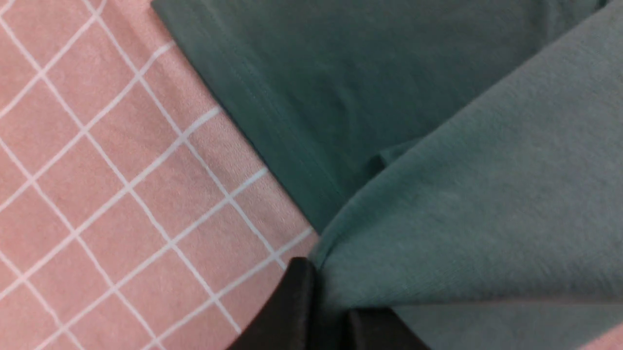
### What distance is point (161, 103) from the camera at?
24.1 centimeters

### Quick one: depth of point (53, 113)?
25.6 centimeters

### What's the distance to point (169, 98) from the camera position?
23.9 centimeters

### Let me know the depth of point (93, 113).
25.1 centimeters

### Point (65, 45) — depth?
24.8 centimeters

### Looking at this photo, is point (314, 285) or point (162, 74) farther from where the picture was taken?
point (162, 74)

